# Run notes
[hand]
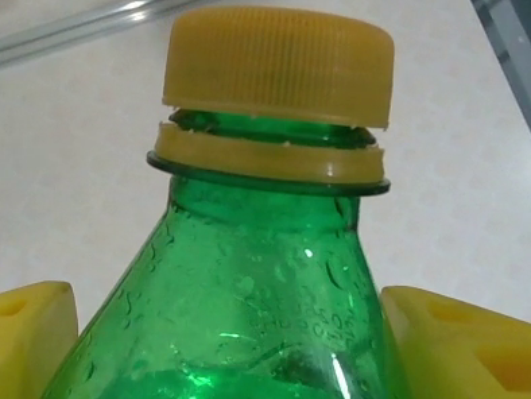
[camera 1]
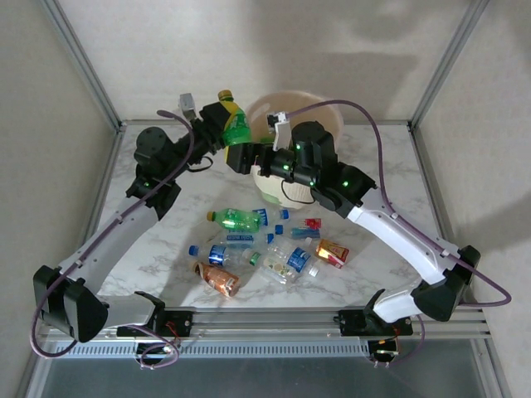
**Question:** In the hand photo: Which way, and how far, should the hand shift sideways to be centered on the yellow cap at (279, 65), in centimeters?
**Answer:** right 0.7 centimetres

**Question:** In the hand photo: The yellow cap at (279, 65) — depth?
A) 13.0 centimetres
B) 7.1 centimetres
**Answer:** B) 7.1 centimetres

